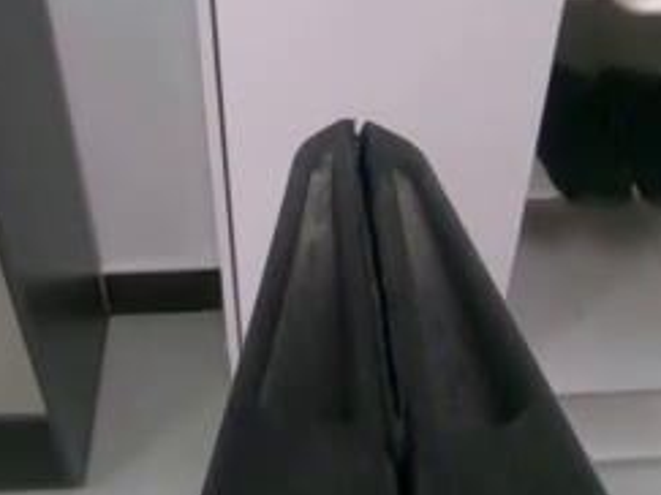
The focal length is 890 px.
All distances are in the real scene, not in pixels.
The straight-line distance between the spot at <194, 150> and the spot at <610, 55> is 42.5 cm.
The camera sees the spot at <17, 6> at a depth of 70.6 cm.
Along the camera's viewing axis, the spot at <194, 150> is 93.7 cm out.
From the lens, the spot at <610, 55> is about 89.1 cm away.
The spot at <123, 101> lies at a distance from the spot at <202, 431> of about 35.7 cm.
